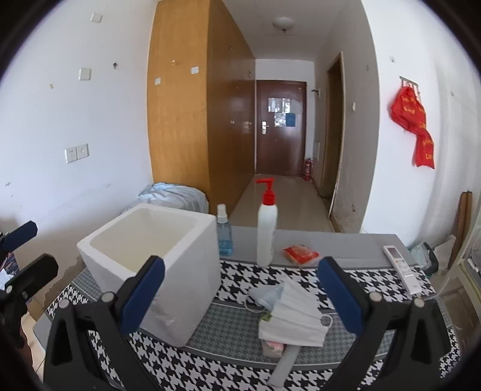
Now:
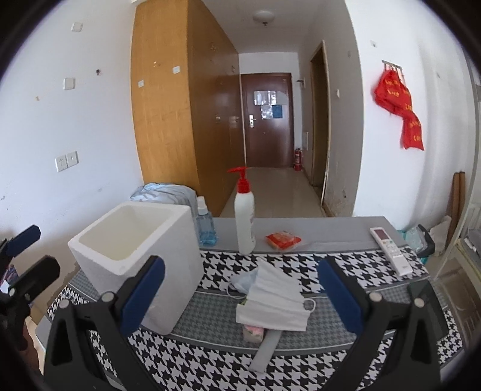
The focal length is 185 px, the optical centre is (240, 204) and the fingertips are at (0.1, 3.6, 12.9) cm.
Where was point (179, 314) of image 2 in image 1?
[195, 326]
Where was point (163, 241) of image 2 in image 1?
[188, 254]
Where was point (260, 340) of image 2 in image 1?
[279, 355]
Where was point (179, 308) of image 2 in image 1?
[194, 319]
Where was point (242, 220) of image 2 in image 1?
[265, 232]
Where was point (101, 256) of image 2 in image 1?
[112, 261]
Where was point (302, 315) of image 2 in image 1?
[320, 331]
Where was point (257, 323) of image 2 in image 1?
[278, 339]
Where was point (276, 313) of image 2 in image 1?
[297, 329]
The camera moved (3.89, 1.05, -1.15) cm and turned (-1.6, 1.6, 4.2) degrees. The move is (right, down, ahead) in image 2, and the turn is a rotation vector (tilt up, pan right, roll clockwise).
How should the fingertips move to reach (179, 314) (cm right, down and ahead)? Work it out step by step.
Same point in image 1: (195, 326)
Lens distortion: too large to triangulate
Depth by eye: about 26.7 cm
Right of the camera: about -10.7 cm
Down from the camera: about 19.2 cm
Offset = (right, down, depth) - fingertips = (-10.7, 19.2, 26.7) - (0.1, 3.6, 12.9) = (-10.8, 15.6, 13.8) cm
Is that point where the fingertips would close? no
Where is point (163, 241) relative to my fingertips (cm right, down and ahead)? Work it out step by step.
Same point in image 1: (188, 254)
Lens distortion: too large to triangulate
Depth by eye: about 23.5 cm
Right of the camera: about -10.7 cm
Down from the camera: about 5.1 cm
Offset = (right, down, depth) - fingertips = (-10.7, 5.1, 23.5) - (0.1, 3.6, 12.9) = (-10.8, 1.5, 10.6) cm
Is that point where the fingertips would close? no
